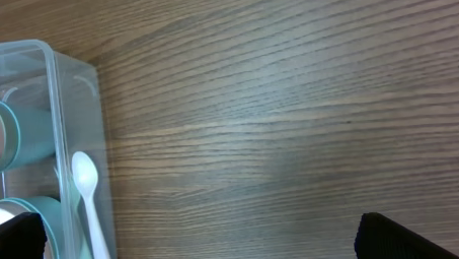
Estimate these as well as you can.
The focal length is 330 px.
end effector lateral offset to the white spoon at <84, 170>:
Left by 13 centimetres.
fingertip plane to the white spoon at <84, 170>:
24 centimetres.
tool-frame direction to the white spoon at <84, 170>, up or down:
Down.
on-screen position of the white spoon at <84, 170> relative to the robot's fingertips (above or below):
Above.
